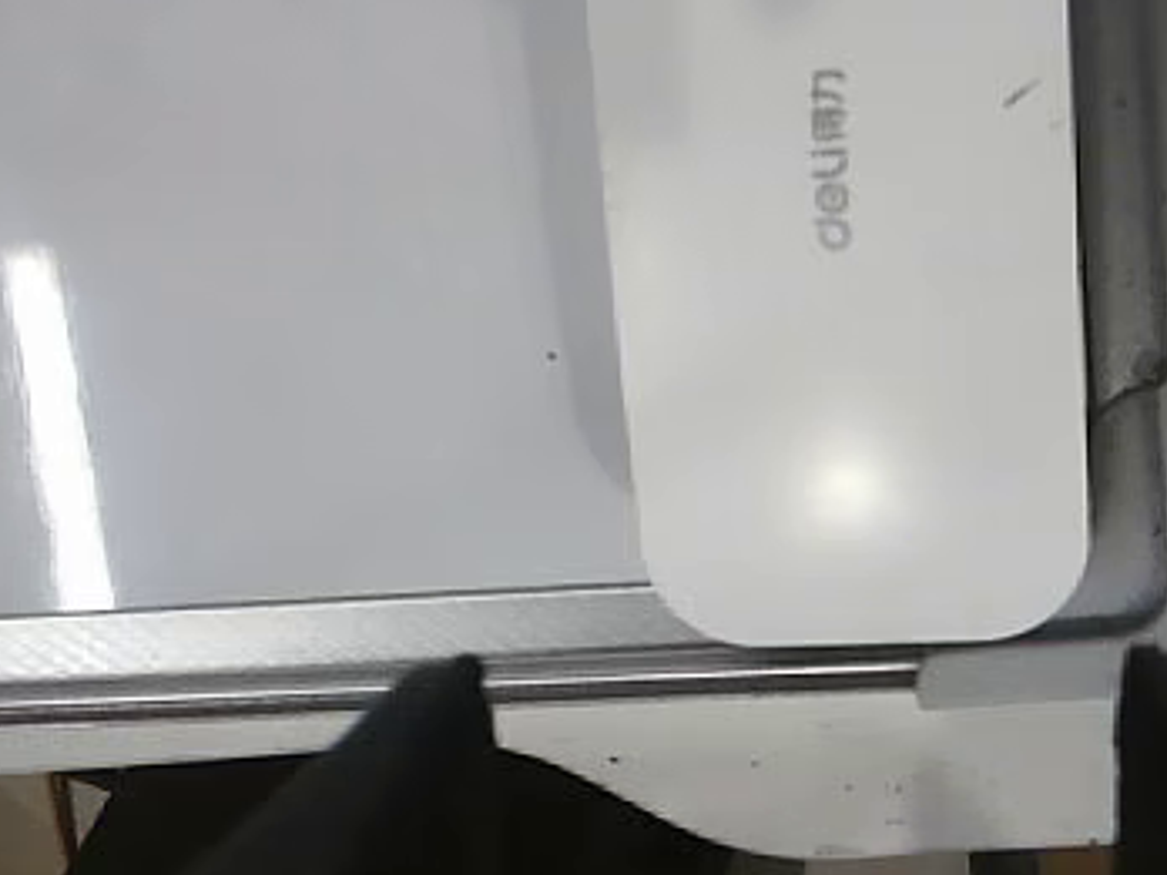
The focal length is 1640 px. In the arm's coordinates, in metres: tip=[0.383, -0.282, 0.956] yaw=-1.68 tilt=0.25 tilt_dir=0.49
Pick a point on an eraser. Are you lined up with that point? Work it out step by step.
Eraser: at (819, 182)
Going straight down, the gripper lands at: (890, 449)
Offset right in the image ≈ -0.009 m
Offset up in the image ≈ 0.035 m
Image right, in the arm's axes = (cos(yaw), sin(yaw)) = (cos(-1.68), sin(-1.68)) = (-0.109, -0.994)
Image up, in the arm's axes = (-sin(yaw), cos(yaw)) = (0.994, -0.109)
Move = offset right × image right + offset up × image up = -0.009 × (-0.109, -0.994) + 0.035 × (0.994, -0.109) = (0.036, 0.005) m
New position = tip + move = (0.383, -0.282) + (0.036, 0.005) = (0.419, -0.277) m
Length of the move = √(0.036² + 0.005²) = 0.036 m
Lined up (within 0.02 m)? 0.036 ≥ 0.02, so no
